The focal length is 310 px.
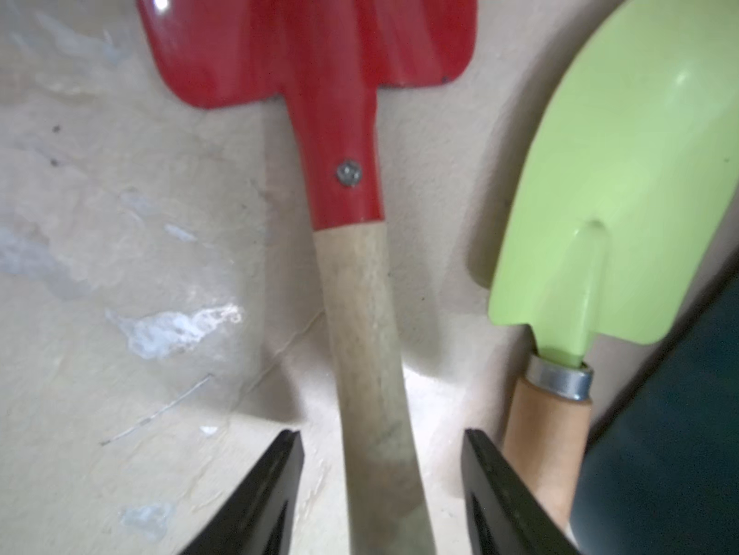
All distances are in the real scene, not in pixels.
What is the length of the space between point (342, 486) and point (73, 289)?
101mm

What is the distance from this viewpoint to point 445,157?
7.9 cm

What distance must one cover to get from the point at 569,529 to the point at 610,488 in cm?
3.0

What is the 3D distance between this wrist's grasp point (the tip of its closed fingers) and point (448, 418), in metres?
0.029

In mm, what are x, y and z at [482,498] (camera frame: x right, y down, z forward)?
(29, 53, 79)

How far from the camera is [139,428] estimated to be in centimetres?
9.7

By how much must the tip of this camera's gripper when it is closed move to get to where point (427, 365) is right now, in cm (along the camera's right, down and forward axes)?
(1.5, -2.1, 0.6)

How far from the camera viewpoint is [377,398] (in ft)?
0.228

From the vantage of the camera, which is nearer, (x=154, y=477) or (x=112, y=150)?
(x=112, y=150)

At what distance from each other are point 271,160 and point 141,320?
53mm

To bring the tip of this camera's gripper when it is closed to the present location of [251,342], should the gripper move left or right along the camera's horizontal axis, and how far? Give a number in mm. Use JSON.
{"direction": "left", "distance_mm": 38}

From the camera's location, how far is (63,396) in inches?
3.55

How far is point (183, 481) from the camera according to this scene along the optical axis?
10.6 centimetres

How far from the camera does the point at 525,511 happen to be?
0.063 m

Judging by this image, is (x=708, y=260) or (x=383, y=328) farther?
(x=708, y=260)

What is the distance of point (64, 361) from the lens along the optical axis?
87 millimetres

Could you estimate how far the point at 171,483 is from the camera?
106 mm

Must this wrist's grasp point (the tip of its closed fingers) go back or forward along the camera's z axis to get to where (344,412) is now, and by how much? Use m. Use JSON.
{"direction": "back", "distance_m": 0.024}

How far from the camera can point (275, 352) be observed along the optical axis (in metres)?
0.093

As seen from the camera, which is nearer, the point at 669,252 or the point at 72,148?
the point at 72,148

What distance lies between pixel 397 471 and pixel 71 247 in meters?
0.091

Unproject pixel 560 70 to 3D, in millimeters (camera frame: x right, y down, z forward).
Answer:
(48, -49, 75)

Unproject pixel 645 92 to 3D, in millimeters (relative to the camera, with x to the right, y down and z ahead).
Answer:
(73, -45, 77)

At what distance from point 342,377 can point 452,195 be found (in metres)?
0.052

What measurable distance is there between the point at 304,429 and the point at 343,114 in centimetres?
9.0
